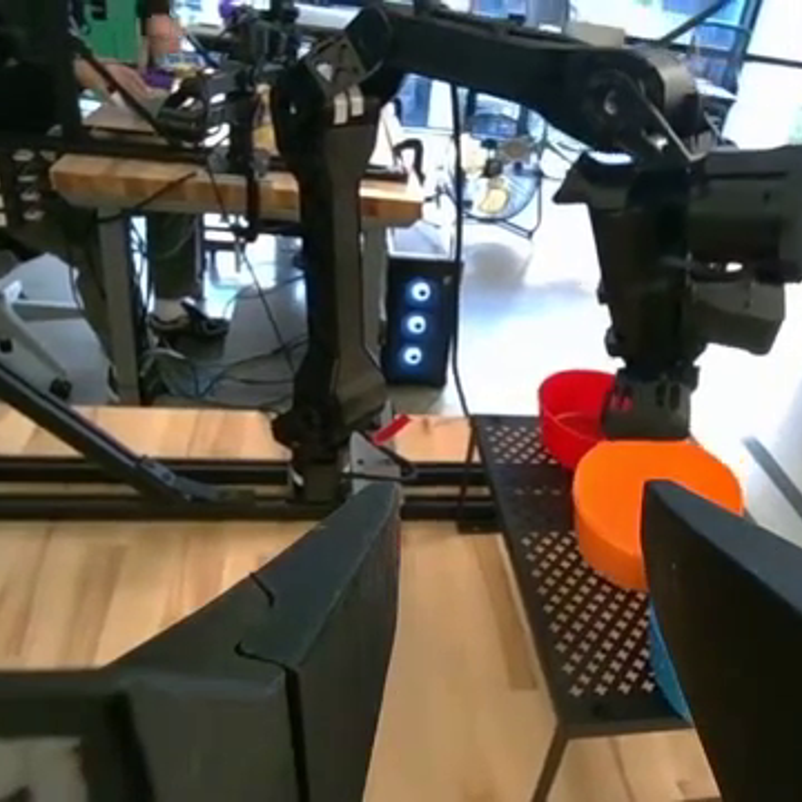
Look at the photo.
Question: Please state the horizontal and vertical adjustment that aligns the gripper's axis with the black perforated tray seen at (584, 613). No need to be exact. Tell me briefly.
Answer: It's 68 millimeters to the right and 256 millimeters down.

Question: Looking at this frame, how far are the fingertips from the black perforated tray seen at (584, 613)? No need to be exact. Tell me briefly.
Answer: That's about 412 millimeters.

